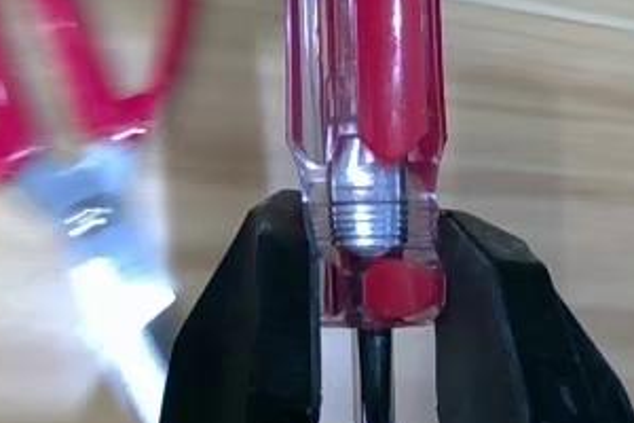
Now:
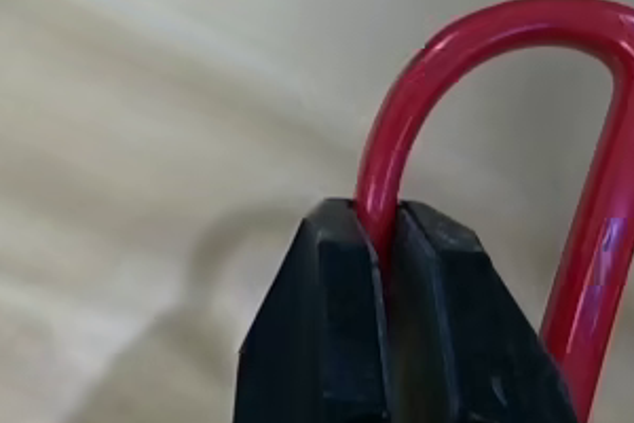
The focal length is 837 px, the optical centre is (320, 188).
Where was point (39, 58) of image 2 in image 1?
out of view
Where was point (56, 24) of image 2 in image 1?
out of view
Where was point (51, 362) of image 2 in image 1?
out of view
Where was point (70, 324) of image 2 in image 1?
out of view
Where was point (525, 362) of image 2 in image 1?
on the gripper
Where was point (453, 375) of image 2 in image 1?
on the gripper
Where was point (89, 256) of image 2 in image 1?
out of view
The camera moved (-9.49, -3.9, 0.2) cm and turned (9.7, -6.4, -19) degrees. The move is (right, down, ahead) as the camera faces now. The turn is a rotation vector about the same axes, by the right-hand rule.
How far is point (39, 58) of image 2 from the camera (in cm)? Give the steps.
Same point in image 1: out of view, so can't triangulate
Depth ≈ 19.6 cm
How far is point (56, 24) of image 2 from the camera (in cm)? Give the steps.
Same point in image 1: out of view, so can't triangulate
Depth ≈ 20.1 cm
